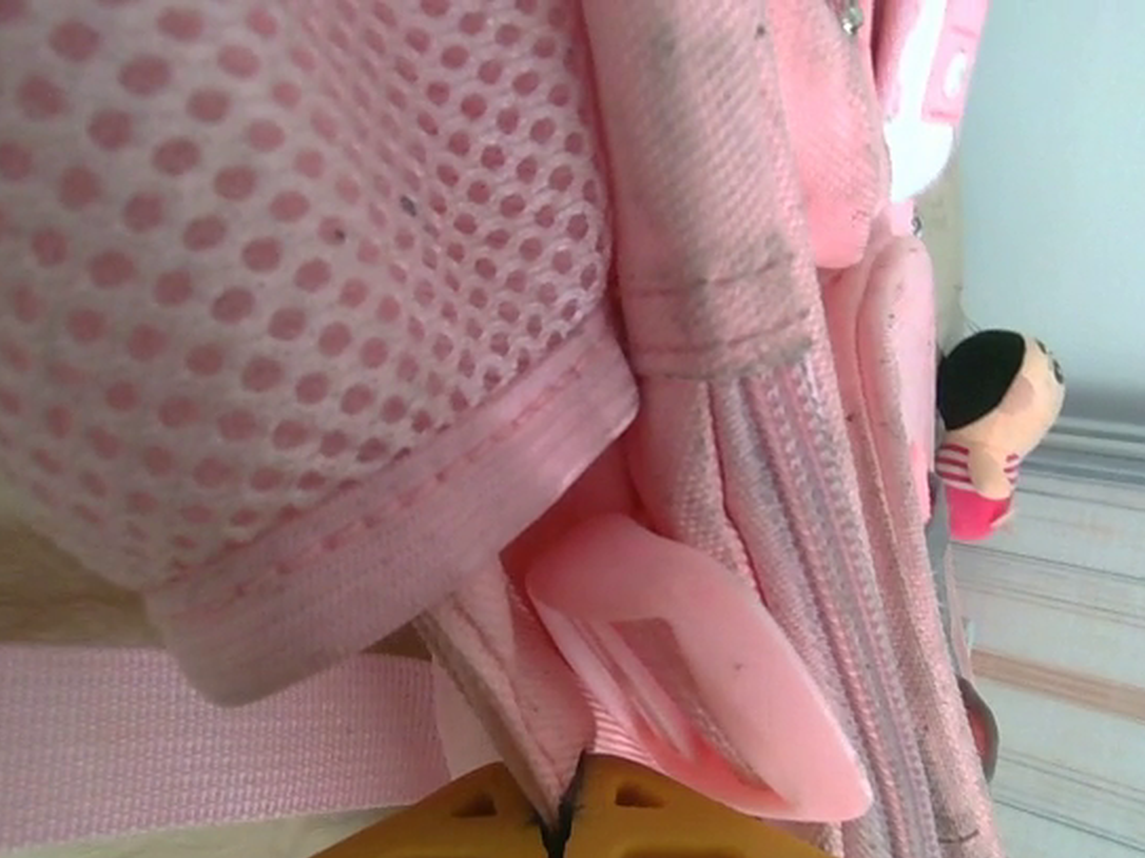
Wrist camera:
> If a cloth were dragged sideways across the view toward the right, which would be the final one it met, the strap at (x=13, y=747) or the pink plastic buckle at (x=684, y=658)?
the pink plastic buckle
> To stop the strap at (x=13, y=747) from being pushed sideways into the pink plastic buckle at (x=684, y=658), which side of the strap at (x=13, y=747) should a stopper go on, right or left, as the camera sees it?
right
